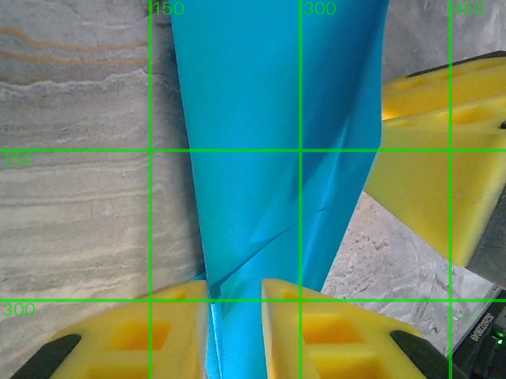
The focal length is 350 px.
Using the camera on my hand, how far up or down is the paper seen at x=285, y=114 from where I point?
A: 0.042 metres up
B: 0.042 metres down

A

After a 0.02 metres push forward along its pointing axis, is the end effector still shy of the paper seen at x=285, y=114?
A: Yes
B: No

A

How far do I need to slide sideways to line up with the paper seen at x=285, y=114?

0.015 metres right.

